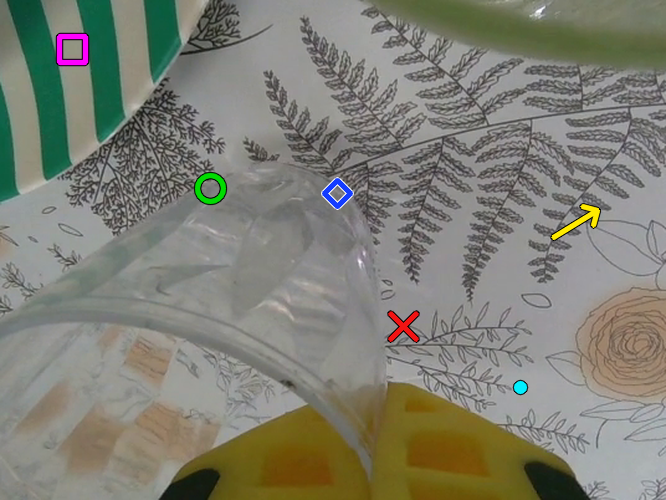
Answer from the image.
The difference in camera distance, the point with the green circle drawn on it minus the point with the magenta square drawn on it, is 2cm.
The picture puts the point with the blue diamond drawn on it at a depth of 15cm.
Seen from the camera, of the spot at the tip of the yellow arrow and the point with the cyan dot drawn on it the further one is the point with the cyan dot drawn on it.
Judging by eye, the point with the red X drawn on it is 16cm from the camera.
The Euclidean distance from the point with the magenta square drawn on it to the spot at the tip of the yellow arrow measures 15cm.
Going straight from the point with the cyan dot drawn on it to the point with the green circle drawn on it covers 12cm.
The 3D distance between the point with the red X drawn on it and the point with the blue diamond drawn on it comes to 5cm.
